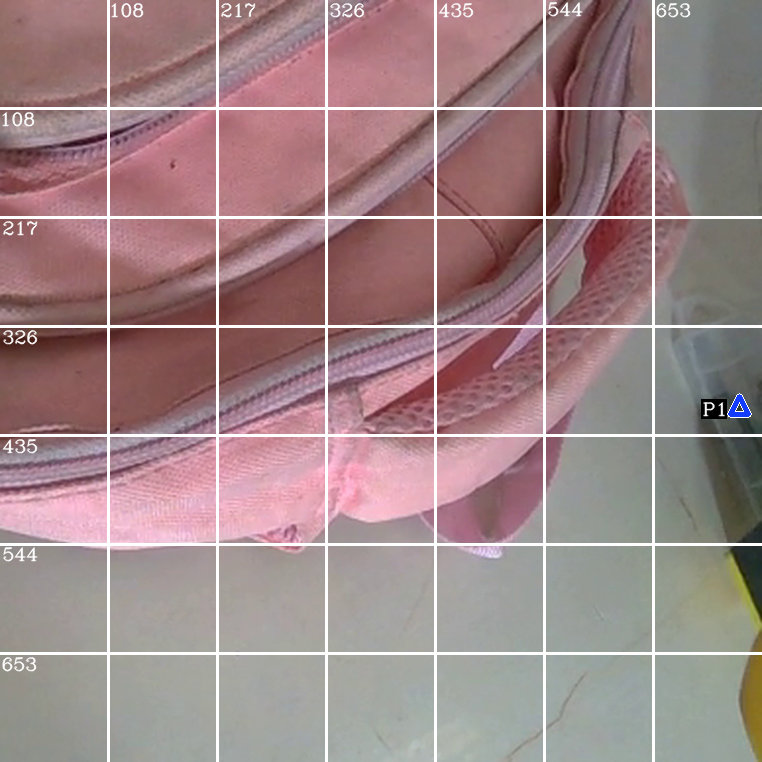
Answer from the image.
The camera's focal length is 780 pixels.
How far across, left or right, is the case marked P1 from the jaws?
right by 15.8 cm

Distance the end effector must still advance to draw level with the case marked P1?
20.9 cm

